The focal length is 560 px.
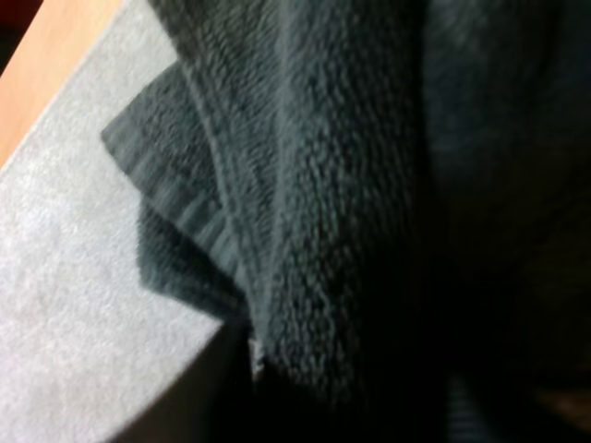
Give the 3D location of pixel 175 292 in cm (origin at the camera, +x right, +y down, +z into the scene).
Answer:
(-3.2, 1.6, 14.5)

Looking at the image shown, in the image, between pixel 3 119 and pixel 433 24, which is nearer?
pixel 433 24

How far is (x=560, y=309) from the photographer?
0.092 metres

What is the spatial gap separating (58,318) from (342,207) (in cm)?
24.3

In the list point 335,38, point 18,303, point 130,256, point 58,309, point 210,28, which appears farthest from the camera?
point 18,303

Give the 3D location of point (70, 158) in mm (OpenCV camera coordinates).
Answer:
(-112, -35, 274)

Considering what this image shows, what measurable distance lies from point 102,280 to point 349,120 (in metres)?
0.196

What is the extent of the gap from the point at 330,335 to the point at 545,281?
1.48 inches

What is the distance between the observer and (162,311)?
0.218 metres

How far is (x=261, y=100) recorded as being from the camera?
0.130m

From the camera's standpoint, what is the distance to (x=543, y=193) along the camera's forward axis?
0.295 feet

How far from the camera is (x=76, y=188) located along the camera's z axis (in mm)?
270

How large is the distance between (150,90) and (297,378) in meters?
0.112

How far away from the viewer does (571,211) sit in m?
0.092

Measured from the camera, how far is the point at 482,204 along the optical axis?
0.290 feet

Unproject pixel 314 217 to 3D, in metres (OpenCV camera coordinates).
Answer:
(0.002, -0.002, 0.084)

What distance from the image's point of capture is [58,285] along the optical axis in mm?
285

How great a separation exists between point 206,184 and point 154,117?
26 mm

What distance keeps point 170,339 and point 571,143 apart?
0.540 ft

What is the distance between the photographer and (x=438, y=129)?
0.086 metres

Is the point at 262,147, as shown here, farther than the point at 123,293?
No

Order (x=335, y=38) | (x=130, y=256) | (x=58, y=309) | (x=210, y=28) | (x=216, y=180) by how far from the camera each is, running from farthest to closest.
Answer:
(x=58, y=309) → (x=130, y=256) → (x=216, y=180) → (x=210, y=28) → (x=335, y=38)

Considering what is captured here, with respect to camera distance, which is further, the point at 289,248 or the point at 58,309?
the point at 58,309
